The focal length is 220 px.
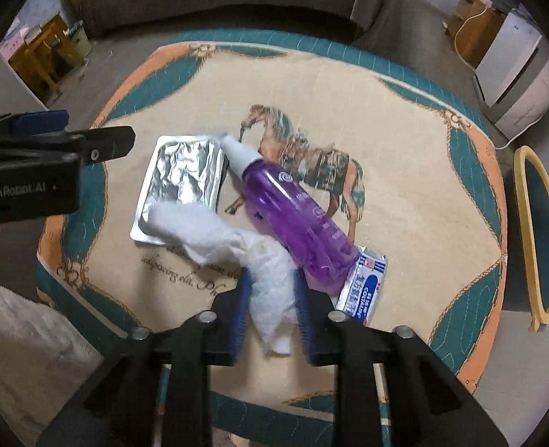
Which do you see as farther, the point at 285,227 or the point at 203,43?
the point at 203,43

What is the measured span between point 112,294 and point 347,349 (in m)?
0.173

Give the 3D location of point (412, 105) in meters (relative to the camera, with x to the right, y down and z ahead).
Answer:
(0.152, -0.130, 0.183)

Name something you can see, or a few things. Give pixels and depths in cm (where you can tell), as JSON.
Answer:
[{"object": "white appliance", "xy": [516, 80]}, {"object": "quilted cloth", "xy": [401, 138], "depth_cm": 17.4}]

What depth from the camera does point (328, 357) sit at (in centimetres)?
6.4

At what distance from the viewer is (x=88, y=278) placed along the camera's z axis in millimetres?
139

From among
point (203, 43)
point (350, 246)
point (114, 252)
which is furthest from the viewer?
point (203, 43)

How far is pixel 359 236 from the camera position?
0.152 m

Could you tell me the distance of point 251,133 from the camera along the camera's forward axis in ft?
0.583

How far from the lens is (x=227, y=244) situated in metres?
0.123

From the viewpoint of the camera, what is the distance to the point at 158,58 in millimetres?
209

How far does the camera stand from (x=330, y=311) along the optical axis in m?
0.082

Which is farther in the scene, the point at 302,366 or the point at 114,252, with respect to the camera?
the point at 114,252

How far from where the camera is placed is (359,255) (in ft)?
0.414

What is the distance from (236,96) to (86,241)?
201mm

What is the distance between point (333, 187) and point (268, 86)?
0.125m

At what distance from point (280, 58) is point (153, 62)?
17.7cm

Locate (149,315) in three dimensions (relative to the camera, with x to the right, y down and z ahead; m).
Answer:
(-0.092, 0.068, 0.134)
